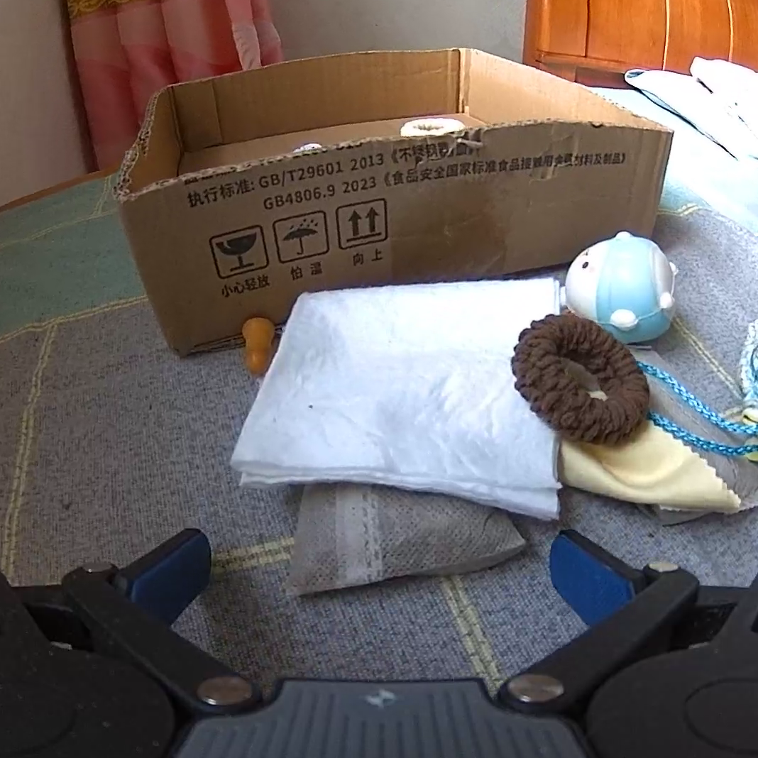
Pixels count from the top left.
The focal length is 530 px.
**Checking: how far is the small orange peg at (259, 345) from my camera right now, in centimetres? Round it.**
20 cm

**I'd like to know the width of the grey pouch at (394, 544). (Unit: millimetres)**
24 mm

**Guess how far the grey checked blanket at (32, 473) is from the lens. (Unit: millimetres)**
174 mm

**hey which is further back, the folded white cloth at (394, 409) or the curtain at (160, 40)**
the curtain

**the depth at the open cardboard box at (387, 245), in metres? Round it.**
0.21 m

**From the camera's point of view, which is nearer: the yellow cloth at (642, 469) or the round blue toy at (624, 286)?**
the yellow cloth

